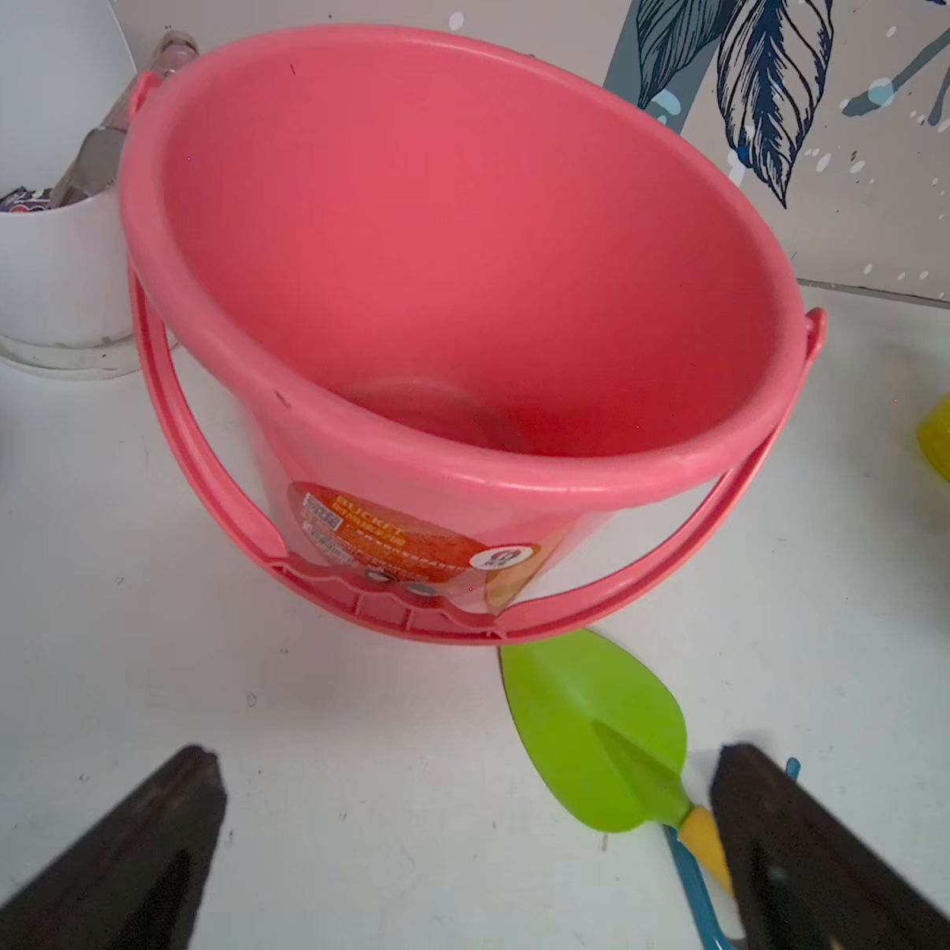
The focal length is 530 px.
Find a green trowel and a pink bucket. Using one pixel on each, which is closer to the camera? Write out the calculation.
Green trowel: at (600, 734), depth: about 26.3 cm
Pink bucket: at (461, 484), depth: about 11.0 cm
Comparison: 11.0 < 26.3
Closer to the camera: pink bucket
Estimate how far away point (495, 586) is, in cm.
19.6
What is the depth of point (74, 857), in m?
0.069
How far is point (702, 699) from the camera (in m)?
0.286
